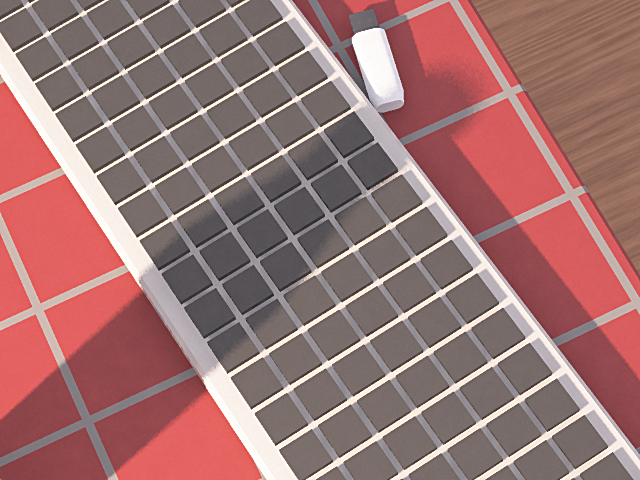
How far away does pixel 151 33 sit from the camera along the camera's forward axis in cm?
81.2

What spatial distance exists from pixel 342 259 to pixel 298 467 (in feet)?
0.307

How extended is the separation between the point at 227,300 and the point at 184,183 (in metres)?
0.058

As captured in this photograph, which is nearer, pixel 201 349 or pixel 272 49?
pixel 201 349

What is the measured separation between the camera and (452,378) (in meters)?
0.733

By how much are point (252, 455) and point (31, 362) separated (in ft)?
0.356

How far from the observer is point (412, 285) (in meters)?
0.750

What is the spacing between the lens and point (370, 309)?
0.747m

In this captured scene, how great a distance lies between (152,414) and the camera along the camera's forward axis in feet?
2.469

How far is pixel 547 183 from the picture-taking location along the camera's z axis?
30.87 inches

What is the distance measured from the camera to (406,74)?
813 mm

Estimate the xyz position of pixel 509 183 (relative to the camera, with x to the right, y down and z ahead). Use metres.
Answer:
(0.084, -0.025, 0.785)

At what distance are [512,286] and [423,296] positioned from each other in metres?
0.043

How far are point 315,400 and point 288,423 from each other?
0.048ft

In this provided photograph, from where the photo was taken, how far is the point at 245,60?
0.802 metres

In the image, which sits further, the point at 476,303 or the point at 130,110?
the point at 130,110

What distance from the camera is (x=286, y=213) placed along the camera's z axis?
0.769 meters

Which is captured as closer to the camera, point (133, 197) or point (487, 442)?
point (487, 442)

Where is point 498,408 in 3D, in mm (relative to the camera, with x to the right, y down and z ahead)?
(73, 69, 726)

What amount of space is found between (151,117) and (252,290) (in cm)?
9.7

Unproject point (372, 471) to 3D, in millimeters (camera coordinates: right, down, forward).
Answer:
(21, 93, 717)
